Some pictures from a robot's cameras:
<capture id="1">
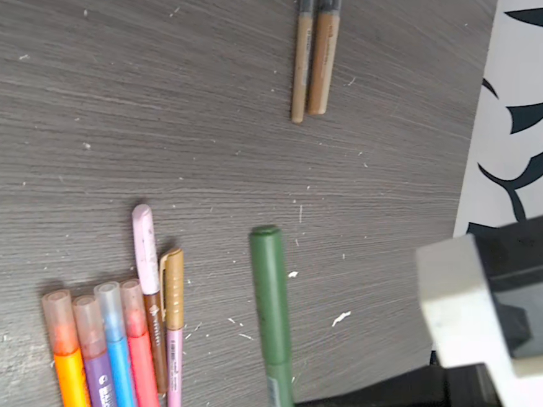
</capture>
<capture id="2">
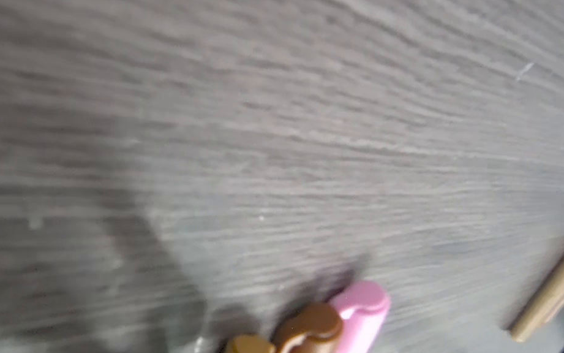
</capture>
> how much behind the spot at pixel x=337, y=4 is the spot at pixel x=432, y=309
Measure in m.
About 0.127 m.
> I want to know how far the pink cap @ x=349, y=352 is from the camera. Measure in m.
About 0.130 m.
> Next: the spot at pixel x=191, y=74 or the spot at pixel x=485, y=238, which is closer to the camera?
The spot at pixel x=191, y=74.
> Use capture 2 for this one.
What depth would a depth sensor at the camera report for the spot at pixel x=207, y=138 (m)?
About 0.069 m.
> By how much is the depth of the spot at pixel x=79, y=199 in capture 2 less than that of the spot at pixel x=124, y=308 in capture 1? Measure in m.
0.224 m.
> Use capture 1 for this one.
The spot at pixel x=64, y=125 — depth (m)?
About 0.248 m.
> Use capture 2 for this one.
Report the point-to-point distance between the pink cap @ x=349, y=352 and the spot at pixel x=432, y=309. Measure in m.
About 0.084 m.
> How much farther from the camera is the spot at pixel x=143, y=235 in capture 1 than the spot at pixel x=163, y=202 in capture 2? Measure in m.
0.210 m.
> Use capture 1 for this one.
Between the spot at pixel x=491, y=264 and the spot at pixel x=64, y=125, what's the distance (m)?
About 0.234 m.
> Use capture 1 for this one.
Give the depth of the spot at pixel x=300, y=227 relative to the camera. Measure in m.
About 0.409 m.
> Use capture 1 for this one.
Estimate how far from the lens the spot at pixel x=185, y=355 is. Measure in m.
About 0.336 m.
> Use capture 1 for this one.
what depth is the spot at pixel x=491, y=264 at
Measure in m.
About 0.123 m.
